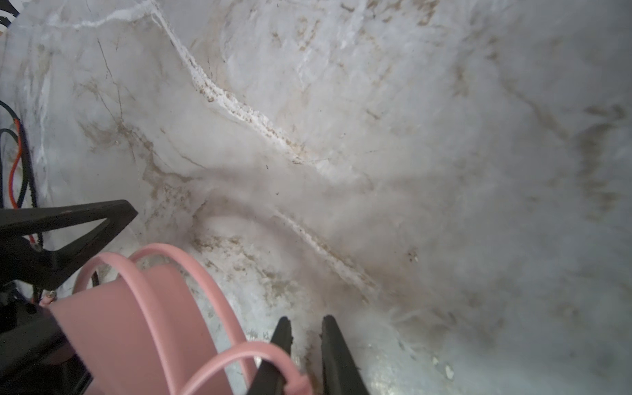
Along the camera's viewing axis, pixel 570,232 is 8.6 centimetres out.
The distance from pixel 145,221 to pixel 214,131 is 9.8 centimetres.
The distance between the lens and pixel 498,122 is 9.4 centimetres.
